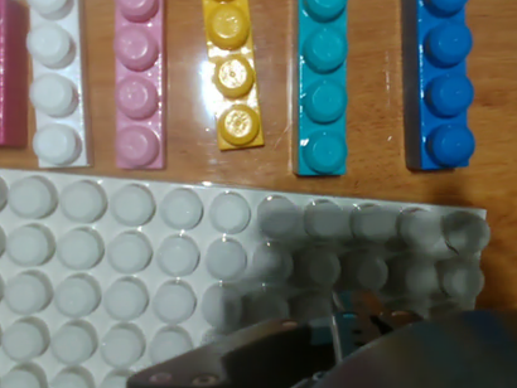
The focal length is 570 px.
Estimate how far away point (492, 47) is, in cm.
40.8
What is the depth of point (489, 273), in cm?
41.8
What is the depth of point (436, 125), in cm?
37.1
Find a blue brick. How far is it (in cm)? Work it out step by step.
Location: (438, 87)
Edges: (404, 69), (466, 68)
Size in pixels = sqrt((466 - 404)^2 + (69 - 68)^2) = 62 px
Actual size: about 4.0 cm
Distance from the camera = focal length * actual size / size in pixels = 570 * 4.0 / 62 = 36.8 cm
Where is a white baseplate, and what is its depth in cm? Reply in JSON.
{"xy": [368, 234], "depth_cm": 37.8}
